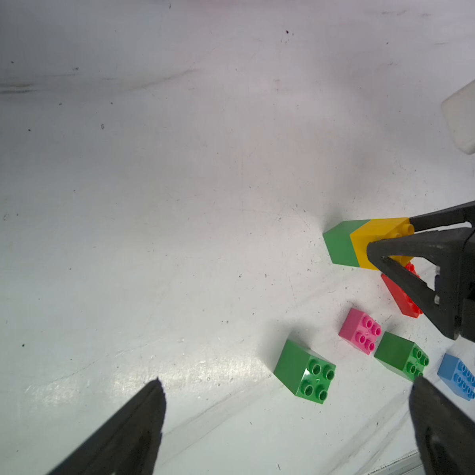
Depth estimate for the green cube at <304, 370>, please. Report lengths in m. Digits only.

0.215

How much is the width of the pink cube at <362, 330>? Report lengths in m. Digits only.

0.037

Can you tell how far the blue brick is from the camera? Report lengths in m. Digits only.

0.356

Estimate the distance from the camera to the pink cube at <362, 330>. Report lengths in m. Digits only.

0.271

